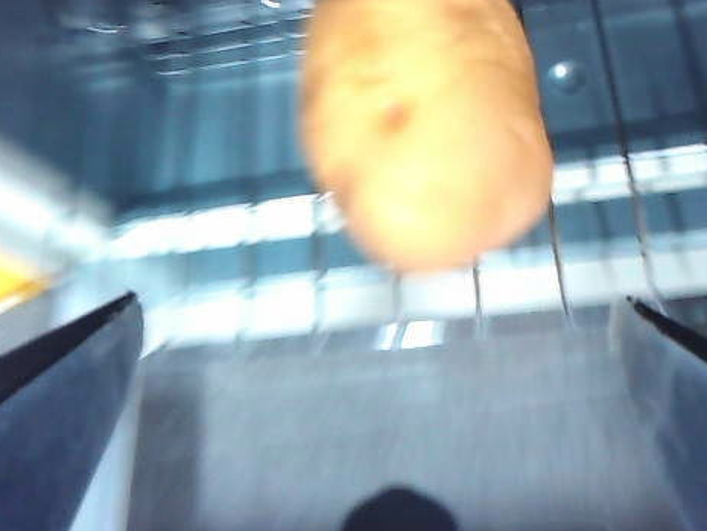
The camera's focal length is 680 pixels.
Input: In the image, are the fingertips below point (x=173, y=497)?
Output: No.
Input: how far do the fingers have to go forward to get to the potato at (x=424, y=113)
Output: Roughly 4.1 centimeters ahead of the tips.
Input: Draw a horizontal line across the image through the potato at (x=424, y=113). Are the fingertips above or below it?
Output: The fingertips appear below the potato at (x=424, y=113) in the image.
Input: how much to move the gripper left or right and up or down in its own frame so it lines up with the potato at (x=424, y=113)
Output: It's 0.8 centimeters to the right and 2.8 centimeters up.
